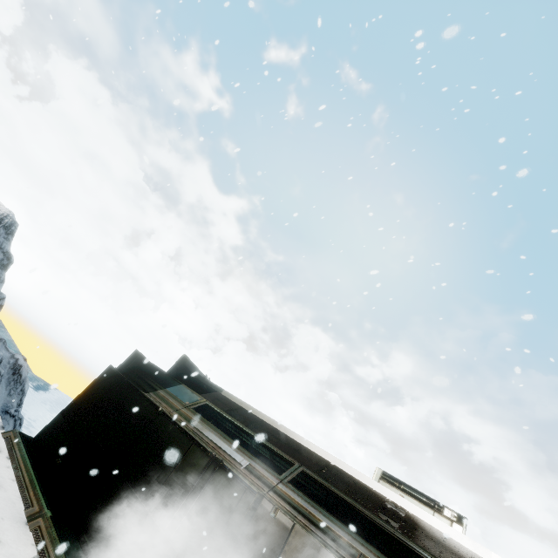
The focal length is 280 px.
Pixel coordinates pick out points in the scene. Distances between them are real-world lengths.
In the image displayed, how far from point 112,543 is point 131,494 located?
2.55 feet

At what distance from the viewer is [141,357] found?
10.5m

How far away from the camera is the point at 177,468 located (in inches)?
242

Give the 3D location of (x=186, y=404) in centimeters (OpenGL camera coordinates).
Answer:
(-276, -372, -830)

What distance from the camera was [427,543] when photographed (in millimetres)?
5652

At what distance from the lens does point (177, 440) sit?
667cm

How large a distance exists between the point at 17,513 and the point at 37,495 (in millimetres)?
584

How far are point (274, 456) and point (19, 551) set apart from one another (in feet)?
25.2

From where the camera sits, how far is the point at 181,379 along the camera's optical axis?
1130cm

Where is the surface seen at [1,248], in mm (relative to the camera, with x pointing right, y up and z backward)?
(-10785, 1202, -10836)

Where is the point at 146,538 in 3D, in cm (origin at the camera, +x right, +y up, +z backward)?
(-252, -495, -533)

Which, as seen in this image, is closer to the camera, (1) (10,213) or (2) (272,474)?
(2) (272,474)

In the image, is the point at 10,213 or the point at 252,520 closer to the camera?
the point at 252,520

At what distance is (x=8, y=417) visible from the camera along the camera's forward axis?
1057cm

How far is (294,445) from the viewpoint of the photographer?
8273 mm

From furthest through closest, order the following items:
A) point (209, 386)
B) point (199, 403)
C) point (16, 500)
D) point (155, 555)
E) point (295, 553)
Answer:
point (209, 386) > point (199, 403) > point (16, 500) > point (155, 555) > point (295, 553)

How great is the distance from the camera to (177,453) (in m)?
6.42

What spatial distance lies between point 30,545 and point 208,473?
3.26 meters

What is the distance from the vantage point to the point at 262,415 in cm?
980

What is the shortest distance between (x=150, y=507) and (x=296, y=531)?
10.6ft

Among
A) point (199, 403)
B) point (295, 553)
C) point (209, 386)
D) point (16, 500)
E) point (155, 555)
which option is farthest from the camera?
point (209, 386)

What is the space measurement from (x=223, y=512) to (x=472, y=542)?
5.39m

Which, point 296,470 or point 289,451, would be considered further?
point 289,451
